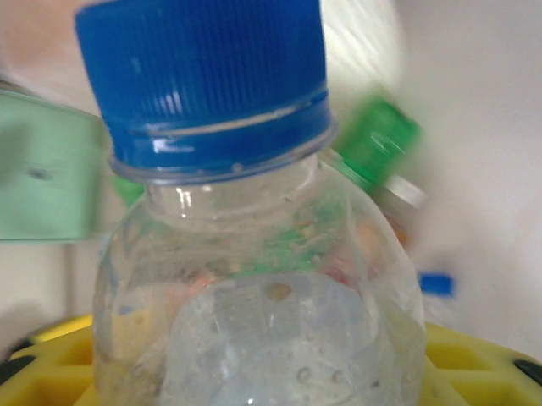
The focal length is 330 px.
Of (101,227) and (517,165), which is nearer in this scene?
(517,165)

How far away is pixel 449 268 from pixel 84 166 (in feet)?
2.147

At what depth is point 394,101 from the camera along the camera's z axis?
14.20 inches

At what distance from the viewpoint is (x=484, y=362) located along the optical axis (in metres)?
0.063

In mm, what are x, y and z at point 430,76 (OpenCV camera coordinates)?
(166, -131, 341)

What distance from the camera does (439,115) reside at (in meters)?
0.334

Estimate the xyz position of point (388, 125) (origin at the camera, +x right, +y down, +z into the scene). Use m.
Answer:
(0.111, -0.072, 0.309)

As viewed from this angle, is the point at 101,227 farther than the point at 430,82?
Yes

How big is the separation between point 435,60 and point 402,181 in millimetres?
138

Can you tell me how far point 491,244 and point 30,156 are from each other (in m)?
0.692

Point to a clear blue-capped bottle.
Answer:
(254, 279)

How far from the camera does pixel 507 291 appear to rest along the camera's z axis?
29.0 cm

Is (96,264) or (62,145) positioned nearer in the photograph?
(62,145)

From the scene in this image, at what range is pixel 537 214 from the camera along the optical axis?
11.13 inches

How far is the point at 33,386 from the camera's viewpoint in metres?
0.055

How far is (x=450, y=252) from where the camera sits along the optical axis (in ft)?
1.041

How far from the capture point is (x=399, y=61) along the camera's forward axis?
36.0cm
